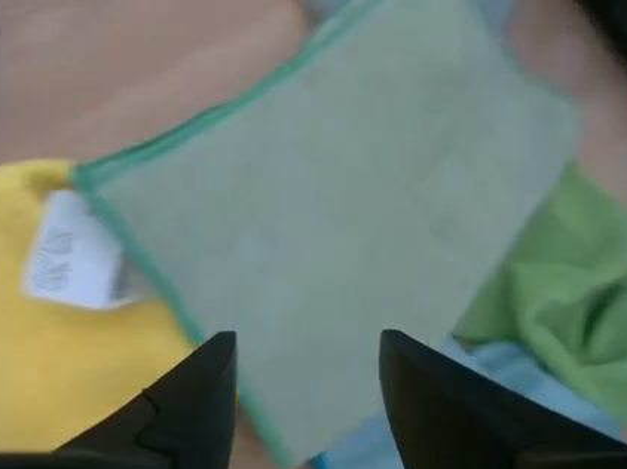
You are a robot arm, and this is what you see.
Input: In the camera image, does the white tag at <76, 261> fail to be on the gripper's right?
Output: Yes.
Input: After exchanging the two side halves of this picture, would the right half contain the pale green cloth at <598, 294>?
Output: No.
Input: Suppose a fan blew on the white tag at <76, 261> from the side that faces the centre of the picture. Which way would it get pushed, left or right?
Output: Left.
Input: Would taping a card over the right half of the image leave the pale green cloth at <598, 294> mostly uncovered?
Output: No.
